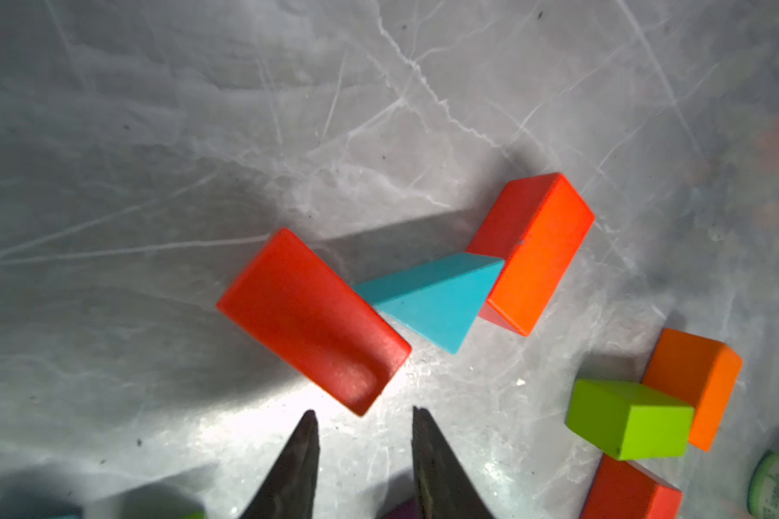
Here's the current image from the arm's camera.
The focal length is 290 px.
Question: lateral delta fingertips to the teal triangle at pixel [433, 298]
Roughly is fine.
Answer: right: 2 centimeters

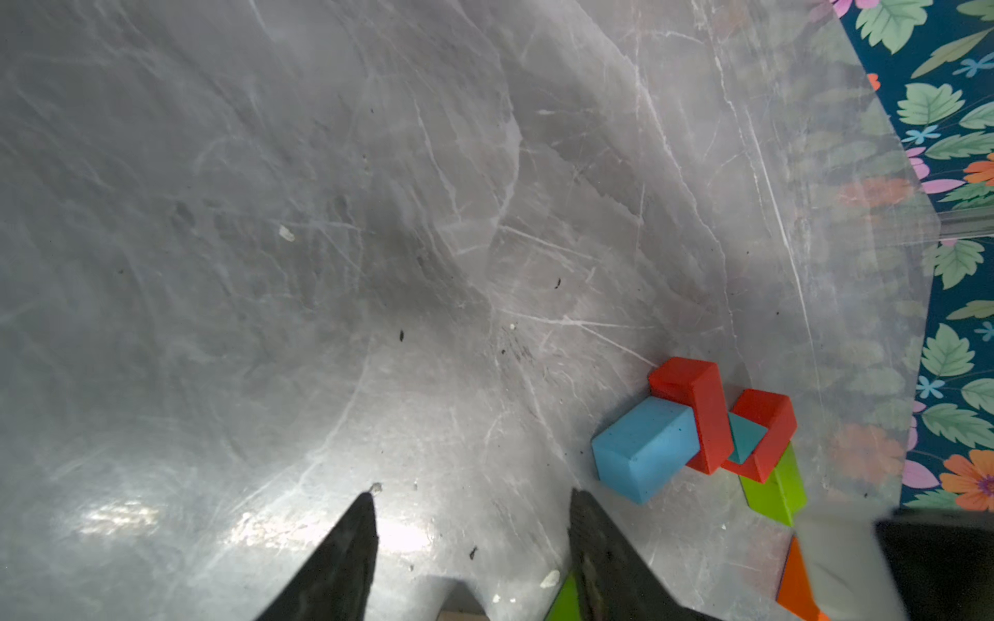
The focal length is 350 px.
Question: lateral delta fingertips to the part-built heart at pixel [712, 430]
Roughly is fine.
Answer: right: 14 centimeters

